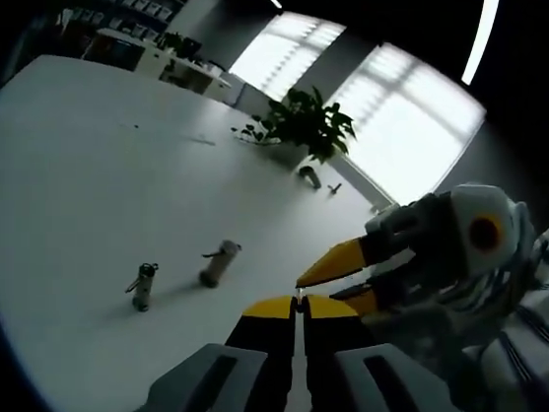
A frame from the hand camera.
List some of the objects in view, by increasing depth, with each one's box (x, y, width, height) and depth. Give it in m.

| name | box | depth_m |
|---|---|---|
| small metal cylinder | [126, 263, 32, 48] | 0.122 |
| small metal cylinder | [199, 240, 42, 48] | 0.216 |
| green potted plant | [232, 87, 124, 82] | 0.841 |
| small metal cylinder | [298, 166, 23, 24] | 0.920 |
| white cabinet | [134, 47, 37, 32] | 1.655 |
| white window blind | [328, 45, 156, 160] | 2.121 |
| white cabinet | [202, 79, 29, 24] | 2.697 |
| white window blind | [230, 13, 114, 88] | 2.895 |

